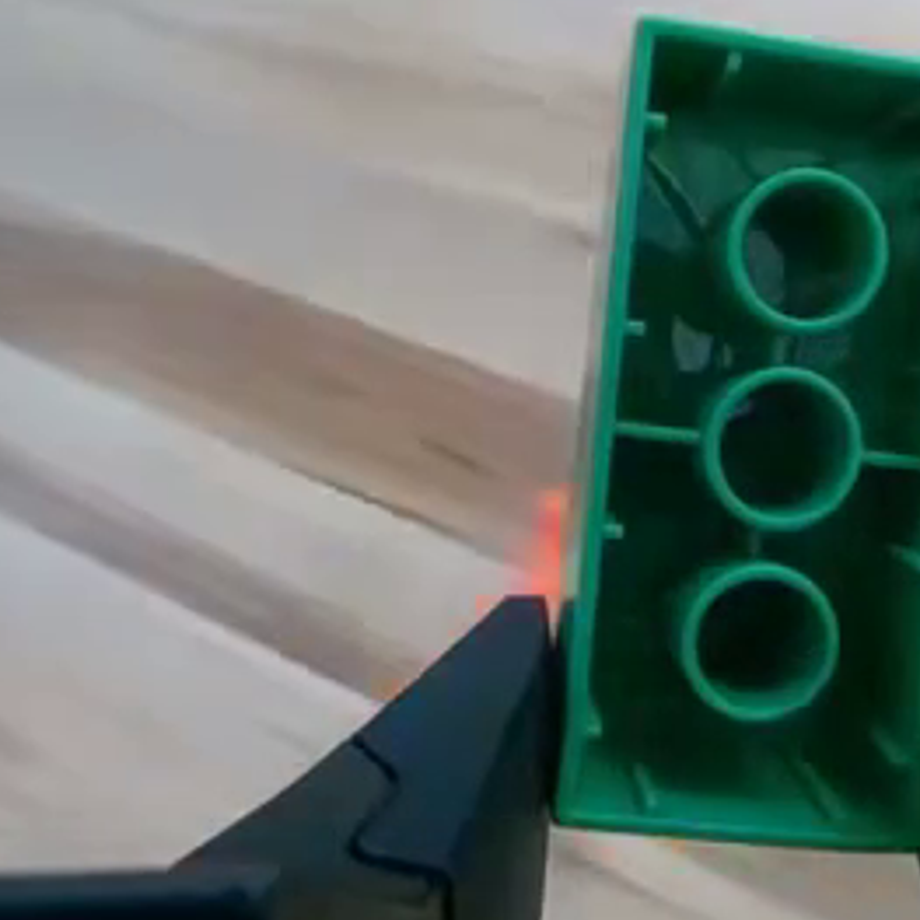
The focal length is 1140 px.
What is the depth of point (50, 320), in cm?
33.7
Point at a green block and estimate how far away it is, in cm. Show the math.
Position in the image: (816, 159)
Edge pixels: (726, 838), (834, 51)
Size in the image = sqrt((834 - 726)^2 + (838 - 51)^2) = 794 px
Real size ≈ 6.7 cm
Depth = focal length * real size / size in the image = 1140 * 6.7 / 794 = 9.6 cm
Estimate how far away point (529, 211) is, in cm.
30.6
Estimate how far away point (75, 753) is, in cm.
30.0
